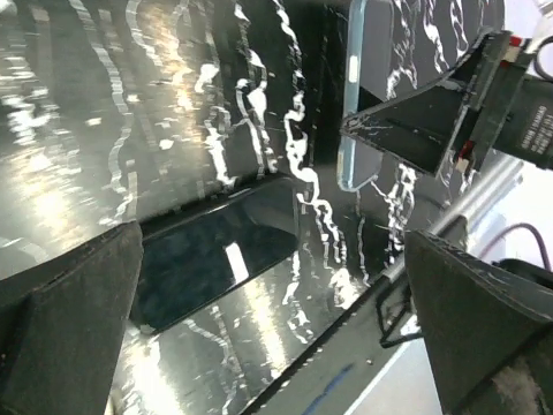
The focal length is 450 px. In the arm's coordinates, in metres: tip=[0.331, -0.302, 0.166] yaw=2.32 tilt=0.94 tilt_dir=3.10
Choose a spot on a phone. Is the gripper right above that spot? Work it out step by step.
Phone: pixel (205, 250)
Spot straight below the gripper: (87, 158)
Gap right in the picture ≈ 0.071 m
Gap up in the picture ≈ -0.075 m
Picture right, in the arm's axes = (cos(yaw), sin(yaw)) = (cos(2.32), sin(2.32)) = (-0.681, 0.732)
Picture up, in the arm's axes = (-sin(yaw), cos(yaw)) = (-0.732, -0.681)
Move = gap right · picture right + gap up · picture up = 0.071 · (-0.681, 0.732) + (-0.075) · (-0.732, -0.681) = (0.007, 0.103) m
Target = tip + move = (0.331, -0.302) + (0.007, 0.103) = (0.338, -0.199) m
Length of the move = √(0.007² + 0.103²) = 0.103 m
Lined up (within 0.02 m)? 0.103 ≥ 0.02, so no
